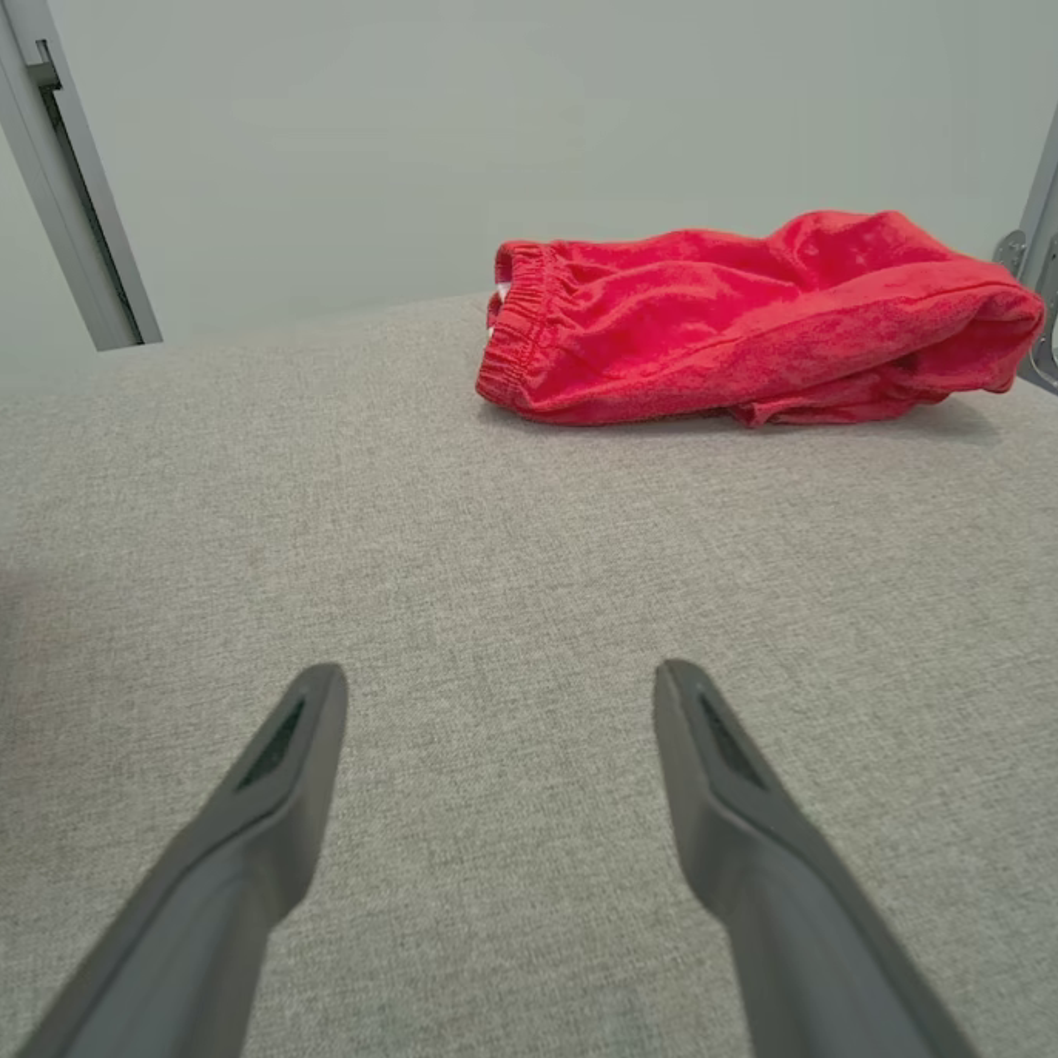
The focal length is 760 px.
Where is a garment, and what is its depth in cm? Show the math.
Position in the image: (832, 321)
Opposite edges: (490, 327), (1042, 310)
Apparent span = sqrt((1042 - 490)^2 + (327 - 310)^2) = 552 px
Actual span: about 19.9 cm
Depth = focal length * actual span / apparent span = 760 * 19.9 / 552 = 27.4 cm
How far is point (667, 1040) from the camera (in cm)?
13.7
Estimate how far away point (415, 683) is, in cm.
20.2
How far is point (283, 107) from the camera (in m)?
0.645
